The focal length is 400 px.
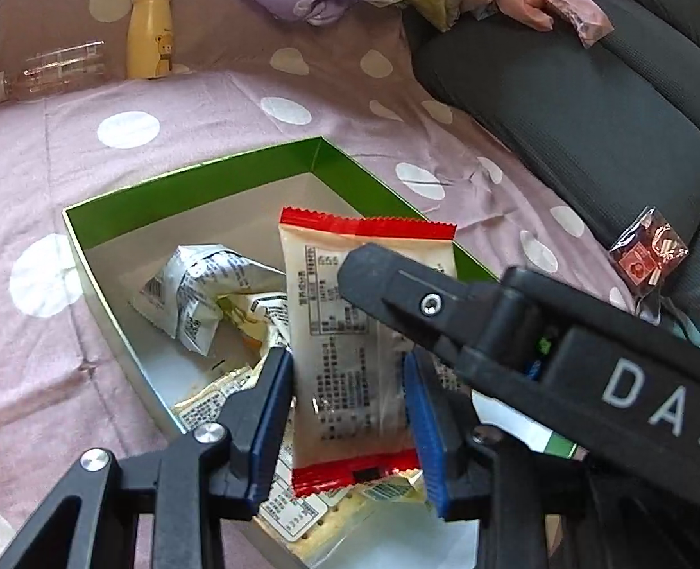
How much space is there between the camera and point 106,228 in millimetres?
195

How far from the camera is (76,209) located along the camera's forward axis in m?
0.169

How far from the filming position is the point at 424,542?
0.184 m

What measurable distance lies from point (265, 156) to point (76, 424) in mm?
211

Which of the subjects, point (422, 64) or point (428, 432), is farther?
point (422, 64)

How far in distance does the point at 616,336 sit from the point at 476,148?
2.123ft

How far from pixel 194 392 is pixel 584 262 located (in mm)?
534

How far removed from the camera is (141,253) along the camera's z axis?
22.8cm

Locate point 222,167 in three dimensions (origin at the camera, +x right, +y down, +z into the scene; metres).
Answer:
(-0.083, -0.075, 0.238)

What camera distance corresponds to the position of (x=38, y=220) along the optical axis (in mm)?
229

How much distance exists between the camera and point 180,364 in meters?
0.209

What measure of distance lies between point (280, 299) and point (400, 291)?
0.131 meters

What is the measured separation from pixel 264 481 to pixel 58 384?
175 mm

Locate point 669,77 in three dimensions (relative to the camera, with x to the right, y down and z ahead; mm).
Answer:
(663, -416, 524)

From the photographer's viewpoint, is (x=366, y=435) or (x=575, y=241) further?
(x=575, y=241)

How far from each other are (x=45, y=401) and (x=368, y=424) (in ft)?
0.593

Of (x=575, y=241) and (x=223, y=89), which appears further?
(x=575, y=241)

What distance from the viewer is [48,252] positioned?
218mm

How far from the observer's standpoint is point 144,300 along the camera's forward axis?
0.734 feet

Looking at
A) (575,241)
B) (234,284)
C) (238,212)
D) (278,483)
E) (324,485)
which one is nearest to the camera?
(324,485)

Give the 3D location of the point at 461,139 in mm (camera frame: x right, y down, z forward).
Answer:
(190, -245, 617)

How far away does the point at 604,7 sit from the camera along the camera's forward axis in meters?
0.562

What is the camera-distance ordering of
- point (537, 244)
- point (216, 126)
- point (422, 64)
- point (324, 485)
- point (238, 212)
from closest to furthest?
point (324, 485) < point (238, 212) < point (216, 126) < point (537, 244) < point (422, 64)
